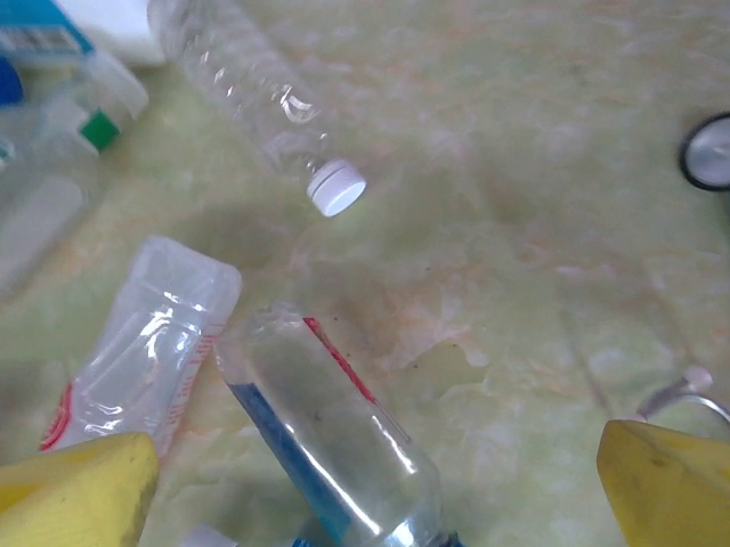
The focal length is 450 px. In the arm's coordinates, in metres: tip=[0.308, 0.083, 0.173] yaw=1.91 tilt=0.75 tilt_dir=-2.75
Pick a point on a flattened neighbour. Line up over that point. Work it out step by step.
Flattened neighbour: at (148, 342)
Where the gripper would land: (388, 431)
Offset right in the picture ≈ -0.112 m
Offset up in the picture ≈ 0.041 m
Picture right, in the arm's axes = (cos(yaw), sin(yaw)) = (cos(1.91), sin(1.91)) = (-0.333, 0.943)
Picture up, in the arm's axes = (-sin(yaw), cos(yaw)) = (-0.943, -0.333)
Move = offset right · picture right + offset up · picture up = -0.112 · (-0.333, 0.943) + 0.041 · (-0.943, -0.333) = (-0.001, -0.119) m
Target = tip + move = (0.308, 0.083) + (-0.001, -0.119) = (0.307, -0.036) m
Length of the move = √((-0.001)² + (-0.119)²) = 0.119 m
Lined up before moving (within 0.02 m)? 0.119 ≥ 0.02, so no
